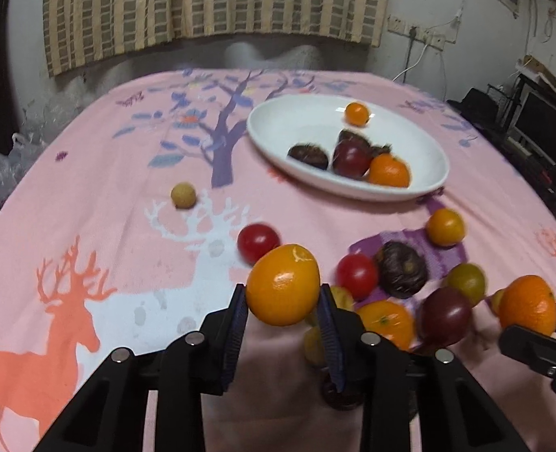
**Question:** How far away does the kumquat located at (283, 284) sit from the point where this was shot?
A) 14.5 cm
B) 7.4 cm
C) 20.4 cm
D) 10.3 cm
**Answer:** D)

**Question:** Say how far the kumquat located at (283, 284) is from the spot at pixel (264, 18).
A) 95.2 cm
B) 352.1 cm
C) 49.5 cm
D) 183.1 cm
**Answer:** A)

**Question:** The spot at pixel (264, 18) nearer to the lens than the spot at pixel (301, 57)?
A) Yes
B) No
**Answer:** A)

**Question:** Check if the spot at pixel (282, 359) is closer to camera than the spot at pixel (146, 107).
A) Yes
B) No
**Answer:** A)

